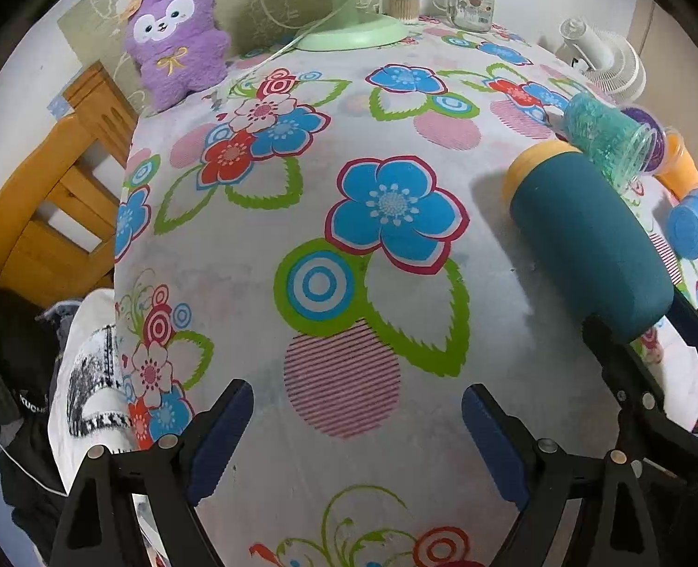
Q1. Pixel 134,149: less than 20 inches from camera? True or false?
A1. true

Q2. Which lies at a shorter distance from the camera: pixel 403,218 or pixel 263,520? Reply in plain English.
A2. That's pixel 263,520.

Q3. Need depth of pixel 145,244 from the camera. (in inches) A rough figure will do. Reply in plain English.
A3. Estimated at 7 inches.

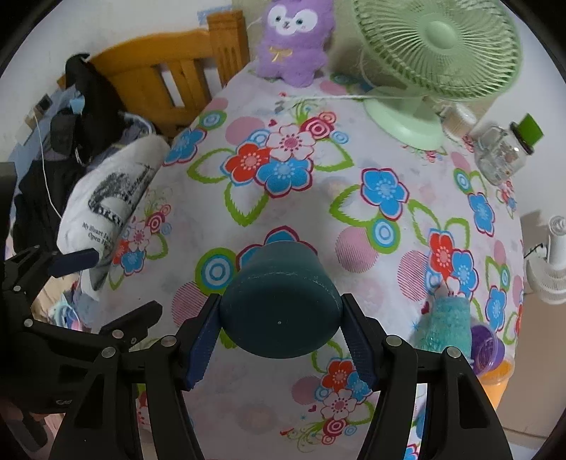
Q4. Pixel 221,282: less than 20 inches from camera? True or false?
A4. true

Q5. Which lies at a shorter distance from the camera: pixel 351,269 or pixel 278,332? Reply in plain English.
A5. That's pixel 278,332.

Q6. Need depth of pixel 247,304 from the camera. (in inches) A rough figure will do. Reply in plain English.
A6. Estimated at 4 inches.

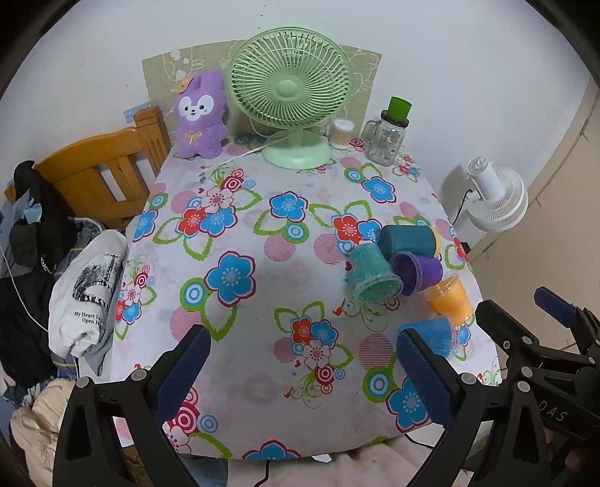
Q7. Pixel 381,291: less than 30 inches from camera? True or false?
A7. true

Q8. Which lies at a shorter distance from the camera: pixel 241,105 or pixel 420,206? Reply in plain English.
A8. That's pixel 241,105.

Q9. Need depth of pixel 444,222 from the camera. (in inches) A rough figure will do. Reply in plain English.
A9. Estimated at 19 inches.

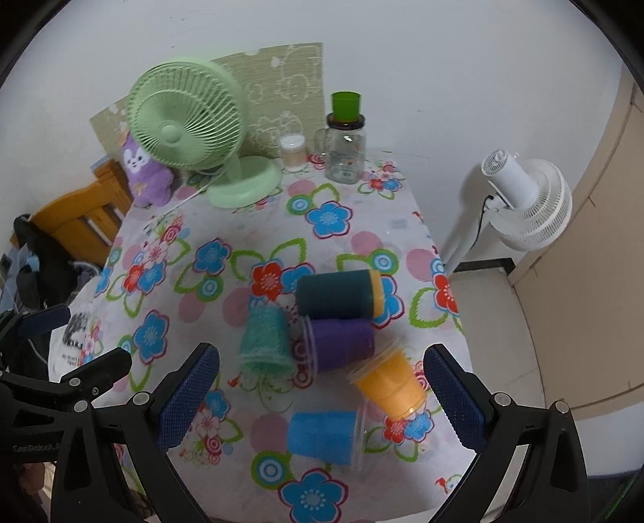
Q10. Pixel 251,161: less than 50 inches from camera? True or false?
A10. true

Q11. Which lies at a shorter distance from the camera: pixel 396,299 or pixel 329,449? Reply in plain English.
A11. That's pixel 329,449.

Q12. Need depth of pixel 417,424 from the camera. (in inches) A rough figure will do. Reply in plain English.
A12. Estimated at 10 inches.

